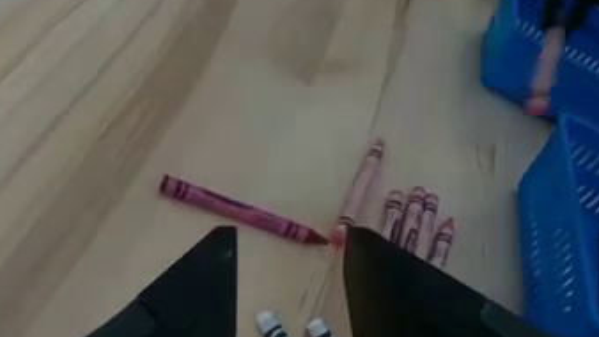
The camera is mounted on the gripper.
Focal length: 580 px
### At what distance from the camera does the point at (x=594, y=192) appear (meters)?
around 0.402m

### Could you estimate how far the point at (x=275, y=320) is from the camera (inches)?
around 10.6in

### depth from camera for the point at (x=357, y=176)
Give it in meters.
around 0.346m

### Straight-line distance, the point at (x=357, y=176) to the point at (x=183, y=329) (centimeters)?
around 28.5cm

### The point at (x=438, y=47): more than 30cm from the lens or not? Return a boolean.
true

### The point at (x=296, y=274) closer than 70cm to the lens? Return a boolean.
true

